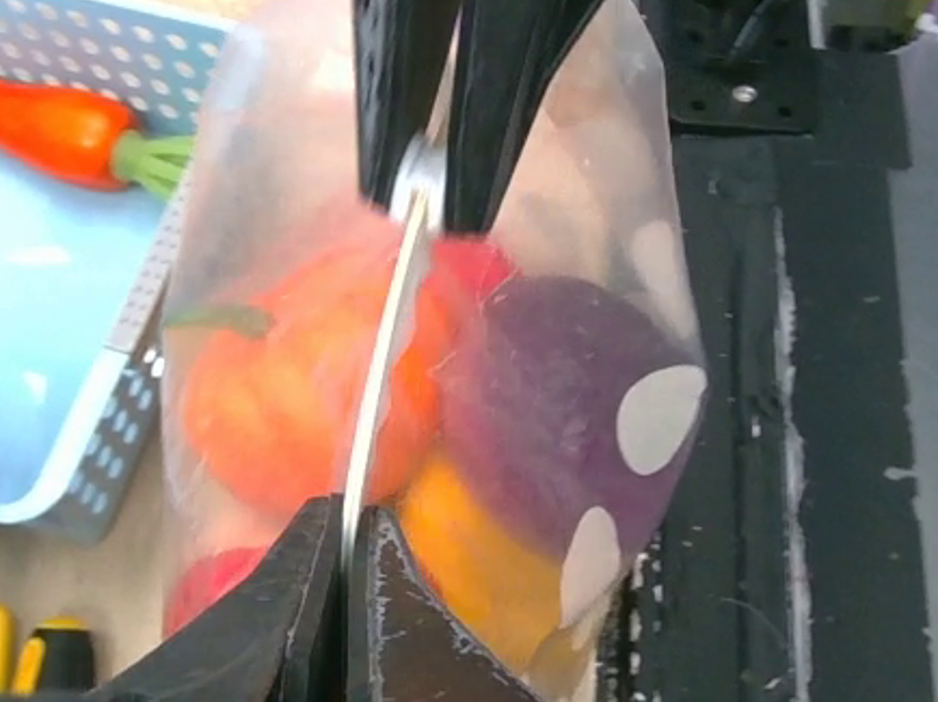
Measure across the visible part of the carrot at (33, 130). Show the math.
Real size ≈ 3.4 cm
Edge pixels: (23, 161), (48, 88)
Apparent size = √((48 − 23)² + (161 − 88)²) = 77 px
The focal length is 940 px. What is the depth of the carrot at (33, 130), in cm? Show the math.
Depth = focal length × real size ÷ apparent size = 940 × 3.4 ÷ 77 = 41.5 cm
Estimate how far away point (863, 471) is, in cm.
37.1
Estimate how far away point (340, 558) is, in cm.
11.7
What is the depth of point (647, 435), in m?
0.206
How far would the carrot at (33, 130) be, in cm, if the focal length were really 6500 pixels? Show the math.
Depth = focal length × real size ÷ apparent size = 6500 × 3.4 ÷ 77 = 287.0 cm
